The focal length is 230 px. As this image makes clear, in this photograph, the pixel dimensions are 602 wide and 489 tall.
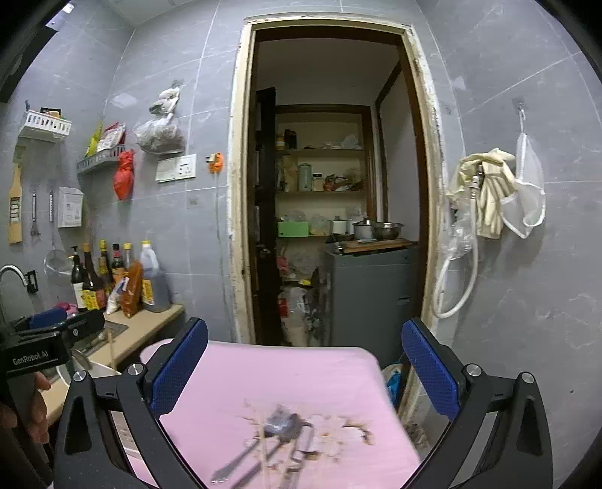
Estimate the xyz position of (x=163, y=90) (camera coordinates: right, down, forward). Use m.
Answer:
(-0.585, -0.686, 0.653)

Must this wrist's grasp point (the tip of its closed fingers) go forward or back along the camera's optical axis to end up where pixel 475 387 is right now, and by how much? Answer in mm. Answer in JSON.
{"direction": "back", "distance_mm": 75}

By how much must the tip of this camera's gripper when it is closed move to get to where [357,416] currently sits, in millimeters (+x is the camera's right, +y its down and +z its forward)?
(90, 233, 178)

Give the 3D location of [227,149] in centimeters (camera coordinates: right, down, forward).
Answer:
(-25.6, -35.7, 70.0)

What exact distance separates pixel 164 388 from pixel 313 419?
1.114 feet

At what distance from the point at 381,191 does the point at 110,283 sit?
1.935 meters

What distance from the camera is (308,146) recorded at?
1980 mm

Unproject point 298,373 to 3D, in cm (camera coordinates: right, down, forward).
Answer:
(-0.7, 24.4, 42.9)

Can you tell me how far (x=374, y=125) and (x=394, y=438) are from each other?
213.4 centimetres

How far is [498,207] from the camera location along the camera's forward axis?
46.5 centimetres

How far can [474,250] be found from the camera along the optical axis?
0.576 m

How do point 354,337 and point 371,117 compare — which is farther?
point 371,117

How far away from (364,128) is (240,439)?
218.4 centimetres

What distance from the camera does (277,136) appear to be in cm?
189.3

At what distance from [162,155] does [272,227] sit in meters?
0.992

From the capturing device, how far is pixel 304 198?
6.794ft

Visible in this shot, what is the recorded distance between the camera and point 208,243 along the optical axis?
75.0 centimetres

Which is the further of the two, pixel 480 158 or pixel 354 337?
pixel 354 337

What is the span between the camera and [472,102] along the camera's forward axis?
52.3 cm

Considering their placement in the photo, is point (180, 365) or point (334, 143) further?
point (334, 143)

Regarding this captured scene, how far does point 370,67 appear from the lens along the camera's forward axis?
1.312 meters

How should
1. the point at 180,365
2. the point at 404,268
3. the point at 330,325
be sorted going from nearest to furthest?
the point at 180,365
the point at 404,268
the point at 330,325

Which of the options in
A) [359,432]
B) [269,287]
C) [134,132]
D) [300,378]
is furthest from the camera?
[269,287]

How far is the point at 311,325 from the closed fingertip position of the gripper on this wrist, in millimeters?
1739

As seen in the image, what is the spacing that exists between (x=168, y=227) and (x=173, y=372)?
813 millimetres

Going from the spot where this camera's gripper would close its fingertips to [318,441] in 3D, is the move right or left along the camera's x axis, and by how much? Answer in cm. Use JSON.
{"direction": "right", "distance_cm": 2.2}

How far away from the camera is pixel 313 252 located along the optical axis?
2.109 meters
